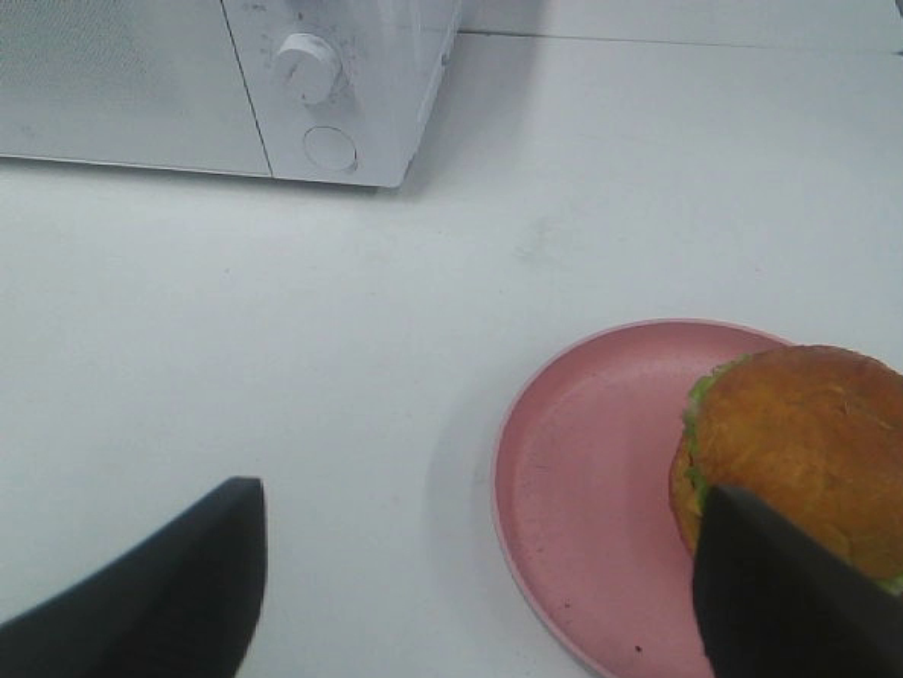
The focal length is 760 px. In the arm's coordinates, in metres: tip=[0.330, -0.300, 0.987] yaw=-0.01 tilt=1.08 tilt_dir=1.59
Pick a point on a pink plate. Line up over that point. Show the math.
Pink plate: at (587, 488)
Where the gripper would land: below the image
Offset right in the image ≈ 0.039 m
Offset up in the image ≈ 0.145 m
Image right, in the arm's axes = (cos(yaw), sin(yaw)) = (cos(-0.01), sin(-0.01)) = (1.000, -0.010)
Image up, in the arm's axes = (-sin(yaw), cos(yaw)) = (0.010, 1.000)
Move = offset right · image right + offset up · image up = 0.039 · (1.000, -0.010) + 0.145 · (0.010, 1.000) = (0.040, 0.145) m
New position = tip + move = (0.330, -0.300) + (0.040, 0.145) = (0.370, -0.155) m
Distance to move = √(0.040² + 0.145²) = 0.150 m
Lined up before the move (within 0.02 m)? 0.150 ≥ 0.02, so no
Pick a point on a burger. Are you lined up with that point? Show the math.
Burger: at (821, 459)
Where the gripper would land: below the image
Offset right in the image ≈ 0.106 m
Offset up in the image ≈ 0.094 m
Image right, in the arm's axes = (cos(yaw), sin(yaw)) = (cos(-0.01), sin(-0.01)) = (1.000, -0.010)
Image up, in the arm's axes = (-sin(yaw), cos(yaw)) = (0.010, 1.000)
Move = offset right · image right + offset up · image up = 0.106 · (1.000, -0.010) + 0.094 · (0.010, 1.000) = (0.107, 0.093) m
New position = tip + move = (0.330, -0.300) + (0.107, 0.093) = (0.437, -0.207) m
Distance to move = √(0.107² + 0.093²) = 0.142 m
Lined up (within 0.02 m)? 0.142 ≥ 0.02, so no
